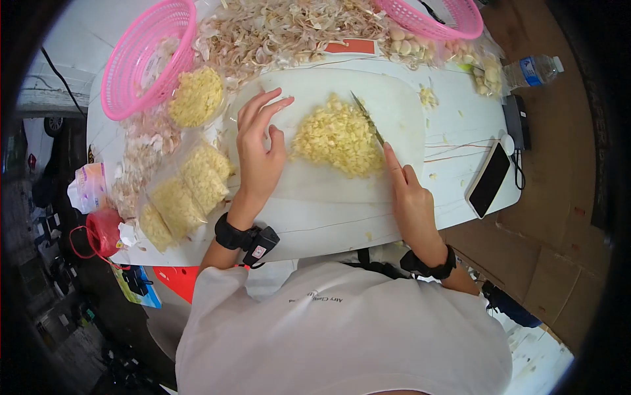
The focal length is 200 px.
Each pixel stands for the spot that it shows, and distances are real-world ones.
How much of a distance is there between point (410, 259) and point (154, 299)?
1.118m

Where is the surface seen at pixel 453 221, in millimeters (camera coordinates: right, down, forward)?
(280, 47, 320)

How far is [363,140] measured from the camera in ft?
0.930

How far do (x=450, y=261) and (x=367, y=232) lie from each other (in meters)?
0.152

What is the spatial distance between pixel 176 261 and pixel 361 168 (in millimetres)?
405

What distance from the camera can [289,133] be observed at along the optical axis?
0.976ft

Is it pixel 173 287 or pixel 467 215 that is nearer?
pixel 467 215

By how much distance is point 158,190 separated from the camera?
0.853 ft

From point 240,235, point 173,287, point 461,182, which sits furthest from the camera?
point 173,287

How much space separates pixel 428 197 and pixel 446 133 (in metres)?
0.148

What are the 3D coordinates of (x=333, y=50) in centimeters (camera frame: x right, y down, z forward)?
(3.7, -23.7, 26.0)

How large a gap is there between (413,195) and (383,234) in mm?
106

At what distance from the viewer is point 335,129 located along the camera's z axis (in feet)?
0.892

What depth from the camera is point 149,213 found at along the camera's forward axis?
27.9 cm

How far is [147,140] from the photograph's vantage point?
0.268 metres

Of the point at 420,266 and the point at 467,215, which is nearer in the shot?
the point at 420,266

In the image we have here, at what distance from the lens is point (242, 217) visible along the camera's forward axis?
0.263 metres

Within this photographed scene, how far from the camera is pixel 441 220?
31.8 centimetres

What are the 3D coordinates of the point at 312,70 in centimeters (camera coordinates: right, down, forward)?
(0.3, -20.3, 27.7)

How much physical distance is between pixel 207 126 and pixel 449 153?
41.8 centimetres

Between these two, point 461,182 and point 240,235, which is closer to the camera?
point 240,235

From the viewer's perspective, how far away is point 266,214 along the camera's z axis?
319 mm

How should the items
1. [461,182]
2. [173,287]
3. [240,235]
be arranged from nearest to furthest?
1. [240,235]
2. [461,182]
3. [173,287]
